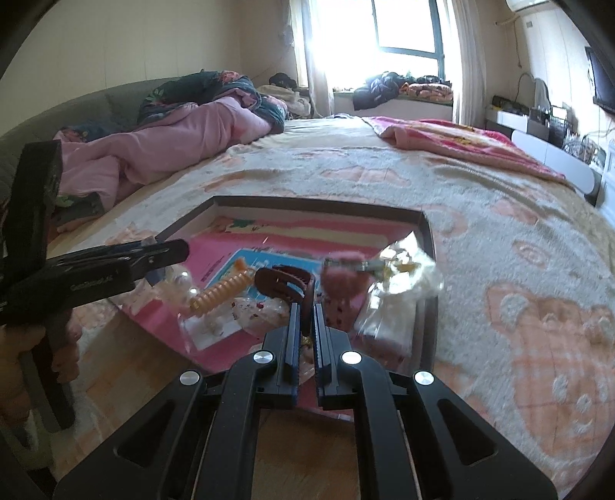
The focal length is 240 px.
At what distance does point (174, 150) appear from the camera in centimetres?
63.7

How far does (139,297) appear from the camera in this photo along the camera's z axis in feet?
0.655

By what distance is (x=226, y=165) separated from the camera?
2.080ft

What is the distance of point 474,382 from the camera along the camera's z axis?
0.380 feet

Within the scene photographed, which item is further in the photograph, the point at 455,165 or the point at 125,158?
the point at 125,158

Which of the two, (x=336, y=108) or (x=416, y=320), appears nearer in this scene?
(x=416, y=320)

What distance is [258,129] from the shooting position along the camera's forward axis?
3.055ft

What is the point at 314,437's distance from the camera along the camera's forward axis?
108 mm

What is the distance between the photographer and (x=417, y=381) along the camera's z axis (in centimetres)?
6.2

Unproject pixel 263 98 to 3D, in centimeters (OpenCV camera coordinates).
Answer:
(-22.0, -81.7, 104.6)

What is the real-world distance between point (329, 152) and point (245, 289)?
0.530 metres

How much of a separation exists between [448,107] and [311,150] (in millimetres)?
2417

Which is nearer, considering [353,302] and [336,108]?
[353,302]

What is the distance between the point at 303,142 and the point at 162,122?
517mm

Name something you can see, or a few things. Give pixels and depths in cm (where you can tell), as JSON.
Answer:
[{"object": "clear bag", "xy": [264, 314]}, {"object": "dark brown flat hair clip", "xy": [284, 283], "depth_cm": 14.8}]

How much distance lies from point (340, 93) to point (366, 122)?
147.9cm

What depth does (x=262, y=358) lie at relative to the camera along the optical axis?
0.076 metres

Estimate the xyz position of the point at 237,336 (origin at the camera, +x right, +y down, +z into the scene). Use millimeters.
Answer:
(-51, 63, 167)
